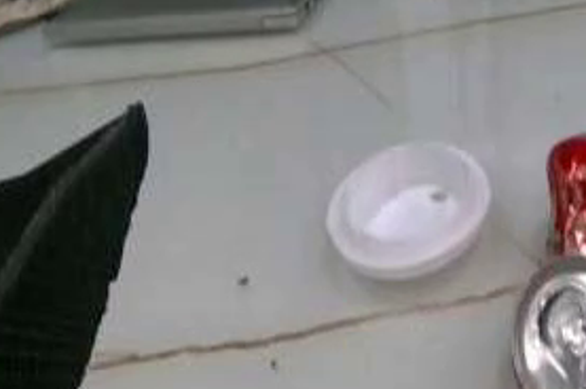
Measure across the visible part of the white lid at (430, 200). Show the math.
Real size: about 9.1 cm
Opposite edges: (338, 247), (483, 174)
Size in the image = sqrt((483 - 338)^2 + (247 - 174)^2) = 162 px
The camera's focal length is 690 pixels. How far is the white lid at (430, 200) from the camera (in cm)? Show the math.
Depth = focal length * real size / size in the image = 690 * 9.1 / 162 = 38.8 cm
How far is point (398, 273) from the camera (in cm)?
36.0
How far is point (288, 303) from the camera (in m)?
0.382
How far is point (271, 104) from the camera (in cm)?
56.0
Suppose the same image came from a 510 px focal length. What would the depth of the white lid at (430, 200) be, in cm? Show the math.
Depth = focal length * real size / size in the image = 510 * 9.1 / 162 = 28.6 cm
